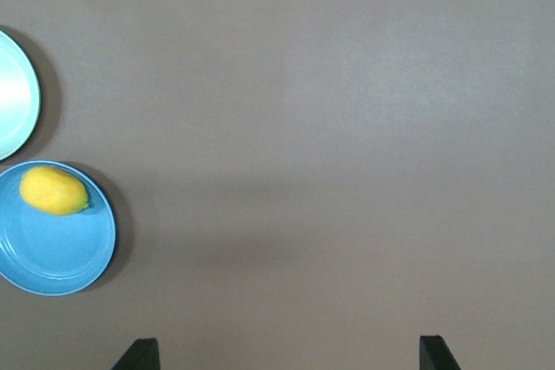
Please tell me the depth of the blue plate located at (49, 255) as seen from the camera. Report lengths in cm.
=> approximately 65.5 cm
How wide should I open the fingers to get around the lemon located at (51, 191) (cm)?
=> approximately 5.9 cm
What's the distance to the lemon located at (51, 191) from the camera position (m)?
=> approximately 0.591 m
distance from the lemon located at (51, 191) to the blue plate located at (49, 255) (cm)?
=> approximately 12.3 cm
